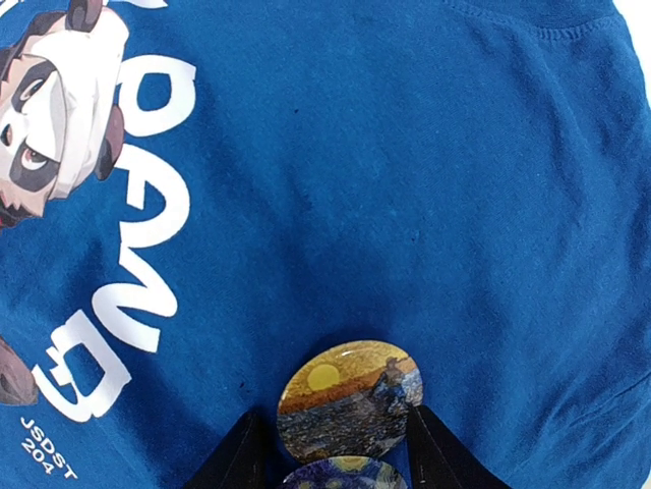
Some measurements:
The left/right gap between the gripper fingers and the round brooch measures 0.5 cm right.
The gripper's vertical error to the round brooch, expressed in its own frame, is 1.1 cm up.
